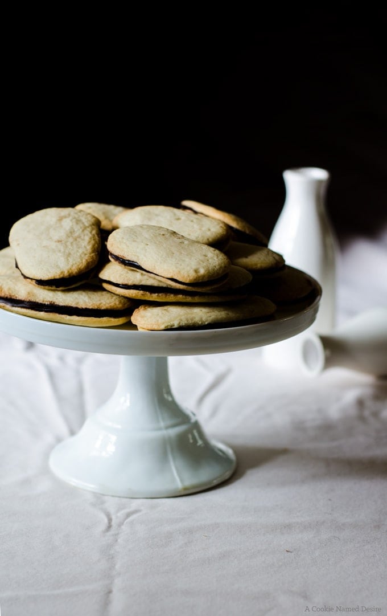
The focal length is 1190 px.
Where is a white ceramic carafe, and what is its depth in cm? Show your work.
Position in the image: (309, 236)
Edges: (297, 167), (326, 332)
Apparent size = √((326 - 297)² + (332 - 167)²) = 168 px
True size ≈ 13.4 cm
Depth = focal length × true size / apparent size = 1190 × 13.4 / 168 = 94.9 cm
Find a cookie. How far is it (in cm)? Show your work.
Position in the image: (165, 289)
Edges: (101, 282), (245, 292)
Apparent size = √((245 - 101)² + (292 - 282)²) = 144 px
True size ≈ 7.9 cm
Depth = focal length × true size / apparent size = 1190 × 7.9 / 144 = 65.3 cm
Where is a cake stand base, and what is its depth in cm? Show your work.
Position in the image: (141, 442)
Edges: (58, 444), (232, 451)
Apparent size = √((232 - 58)² + (451 - 444)²) = 174 px
True size ≈ 10.9 cm
Depth = focal length × true size / apparent size = 1190 × 10.9 / 174 = 74.5 cm
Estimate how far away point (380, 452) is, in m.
0.805
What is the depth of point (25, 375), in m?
0.918
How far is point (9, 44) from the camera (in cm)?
118.6
